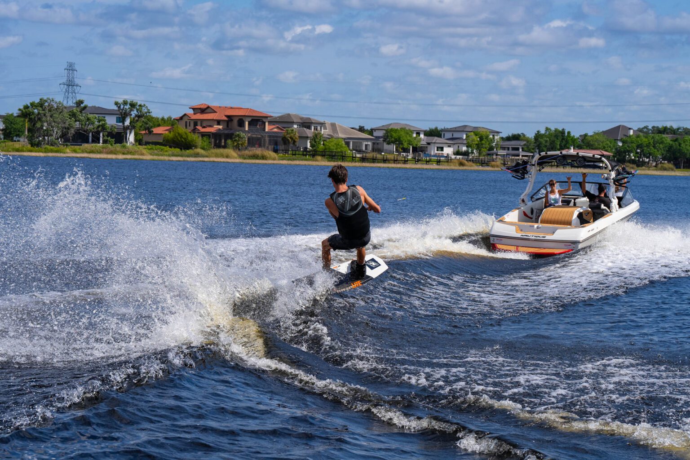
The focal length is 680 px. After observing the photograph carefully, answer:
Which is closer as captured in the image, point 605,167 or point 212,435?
point 212,435

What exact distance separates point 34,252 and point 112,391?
8.97 metres

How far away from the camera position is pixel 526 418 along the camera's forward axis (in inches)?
280

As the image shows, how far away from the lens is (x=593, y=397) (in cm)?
771

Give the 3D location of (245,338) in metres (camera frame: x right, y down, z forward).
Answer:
(-1.42, 1.55, 9.71)

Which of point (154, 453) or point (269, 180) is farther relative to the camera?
point (269, 180)

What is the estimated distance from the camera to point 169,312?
33.7 ft

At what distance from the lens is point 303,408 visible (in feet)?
23.8

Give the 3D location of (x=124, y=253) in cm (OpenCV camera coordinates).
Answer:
(-503, 54, 1554)

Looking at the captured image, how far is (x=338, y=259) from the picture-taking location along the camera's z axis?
54.9ft

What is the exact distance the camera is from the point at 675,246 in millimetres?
21203

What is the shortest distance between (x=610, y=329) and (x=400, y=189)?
1637 inches

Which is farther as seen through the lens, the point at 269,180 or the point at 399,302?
the point at 269,180

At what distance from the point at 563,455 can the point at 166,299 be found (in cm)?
684

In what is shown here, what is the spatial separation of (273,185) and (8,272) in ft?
115

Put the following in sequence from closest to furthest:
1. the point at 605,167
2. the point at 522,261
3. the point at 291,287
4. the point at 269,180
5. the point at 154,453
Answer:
the point at 154,453, the point at 291,287, the point at 522,261, the point at 605,167, the point at 269,180

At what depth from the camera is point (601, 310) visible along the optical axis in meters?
12.7

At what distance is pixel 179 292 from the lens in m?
11.3

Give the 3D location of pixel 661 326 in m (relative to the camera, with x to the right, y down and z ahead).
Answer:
(5.31, 1.62, 11.41)

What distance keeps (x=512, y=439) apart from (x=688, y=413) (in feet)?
7.24

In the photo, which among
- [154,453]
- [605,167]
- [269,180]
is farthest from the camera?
[269,180]

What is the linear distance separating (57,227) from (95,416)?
1280 cm

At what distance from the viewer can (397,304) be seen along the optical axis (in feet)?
41.8
